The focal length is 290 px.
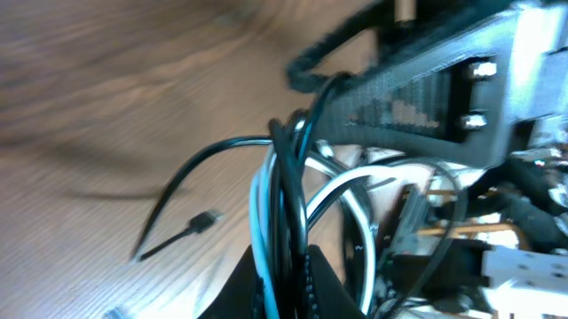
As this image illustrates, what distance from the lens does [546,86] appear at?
0.106 m

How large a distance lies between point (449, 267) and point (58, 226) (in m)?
0.426

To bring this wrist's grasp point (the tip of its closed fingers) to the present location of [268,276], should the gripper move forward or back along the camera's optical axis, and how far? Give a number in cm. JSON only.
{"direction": "back", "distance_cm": 1.8}

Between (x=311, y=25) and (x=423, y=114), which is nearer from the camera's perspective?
(x=423, y=114)

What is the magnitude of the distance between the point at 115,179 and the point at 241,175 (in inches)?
5.39

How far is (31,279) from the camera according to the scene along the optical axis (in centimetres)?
21.9

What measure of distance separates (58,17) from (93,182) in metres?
0.157

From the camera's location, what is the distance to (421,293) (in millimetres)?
398

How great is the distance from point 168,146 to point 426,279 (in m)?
0.374

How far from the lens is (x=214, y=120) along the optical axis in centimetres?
34.6

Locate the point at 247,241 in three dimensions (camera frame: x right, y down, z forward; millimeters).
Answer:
(-46, 97, 342)

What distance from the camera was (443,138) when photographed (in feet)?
0.391

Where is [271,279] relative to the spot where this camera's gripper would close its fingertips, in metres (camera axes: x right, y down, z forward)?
(-0.003, -0.001, -0.018)

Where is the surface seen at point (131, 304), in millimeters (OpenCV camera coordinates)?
(-138, 130, 256)

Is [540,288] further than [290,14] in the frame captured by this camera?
No

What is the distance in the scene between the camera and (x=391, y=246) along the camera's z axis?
0.482 m

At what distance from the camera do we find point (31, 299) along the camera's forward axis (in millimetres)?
217

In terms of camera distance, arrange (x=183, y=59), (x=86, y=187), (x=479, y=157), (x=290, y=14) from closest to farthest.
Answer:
(x=479, y=157), (x=86, y=187), (x=183, y=59), (x=290, y=14)

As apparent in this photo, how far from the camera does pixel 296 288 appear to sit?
0.079 meters

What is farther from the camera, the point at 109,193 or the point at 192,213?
the point at 192,213

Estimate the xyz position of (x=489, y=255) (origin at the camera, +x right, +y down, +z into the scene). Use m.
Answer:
(0.250, 0.118, 0.350)

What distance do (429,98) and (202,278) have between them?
0.914 feet

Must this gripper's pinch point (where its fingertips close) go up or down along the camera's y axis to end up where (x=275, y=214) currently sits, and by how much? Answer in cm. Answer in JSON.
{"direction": "up", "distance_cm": 1.8}

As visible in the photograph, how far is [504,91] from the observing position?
101 mm

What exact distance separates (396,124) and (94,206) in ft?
0.852

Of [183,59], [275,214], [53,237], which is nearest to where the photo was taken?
[275,214]

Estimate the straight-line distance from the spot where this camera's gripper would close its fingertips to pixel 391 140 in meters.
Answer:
0.067
